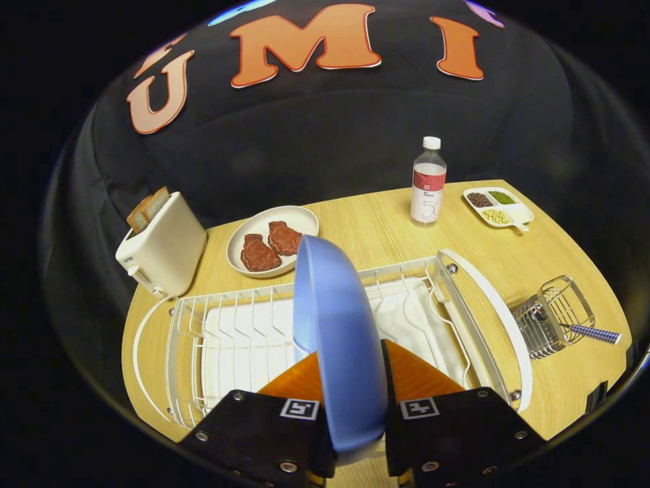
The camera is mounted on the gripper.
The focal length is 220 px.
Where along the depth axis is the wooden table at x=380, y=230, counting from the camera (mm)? roughly 407 mm
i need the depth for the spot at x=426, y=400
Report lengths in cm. roughly 5.6 cm
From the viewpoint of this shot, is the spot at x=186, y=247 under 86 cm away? yep
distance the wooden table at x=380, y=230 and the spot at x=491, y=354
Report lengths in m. roughly 0.312 m
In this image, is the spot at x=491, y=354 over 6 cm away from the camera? yep
